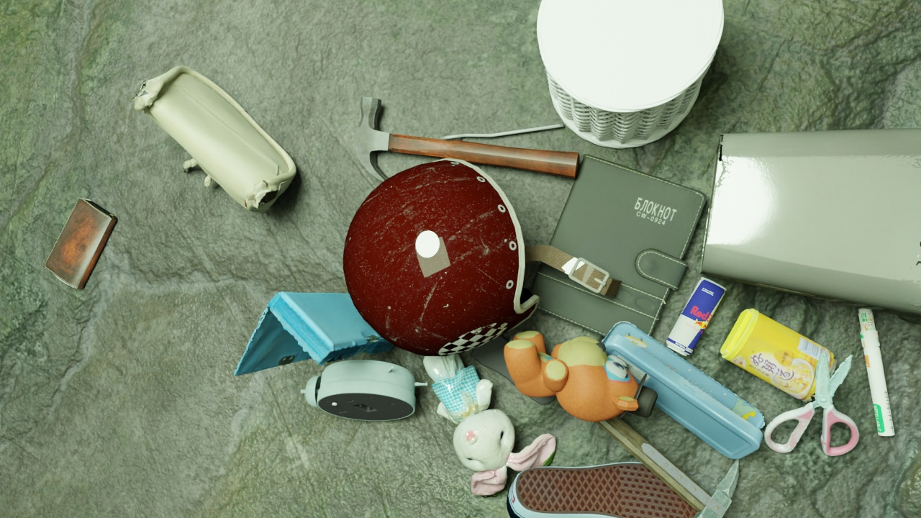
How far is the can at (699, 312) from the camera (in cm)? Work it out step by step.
Opposite edges: (714, 281), (675, 352)
Real size across the line of sight: about 9.8 cm
Apparent size = sqrt((714 - 675)^2 + (352 - 281)^2) = 81 px
Focal length: about 660 px
Distance from the camera = focal length * real size / apparent size = 660 * 9.8 / 81 = 79.9 cm
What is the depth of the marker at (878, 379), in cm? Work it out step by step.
Opposite edges: (864, 308), (887, 436)
Real size across the line of sight: about 15.0 cm
Apparent size = sqrt((887 - 864)^2 + (436 - 308)^2) = 130 px
Distance from the camera = focal length * real size / apparent size = 660 * 15.0 / 130 = 76.2 cm
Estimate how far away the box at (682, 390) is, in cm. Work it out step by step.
Opposite edges: (604, 337), (759, 445)
Real size across the line of sight: about 22.7 cm
Apparent size = sqrt((759 - 604)^2 + (445 - 337)^2) = 189 px
Distance from the camera = focal length * real size / apparent size = 660 * 22.7 / 189 = 79.3 cm
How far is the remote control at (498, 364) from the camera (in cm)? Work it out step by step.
Opposite edges: (491, 340), (544, 404)
Real size across the line of sight: about 10.8 cm
Apparent size = sqrt((544 - 491)^2 + (404 - 340)^2) = 83 px
Distance from the camera = focal length * real size / apparent size = 660 * 10.8 / 83 = 85.9 cm
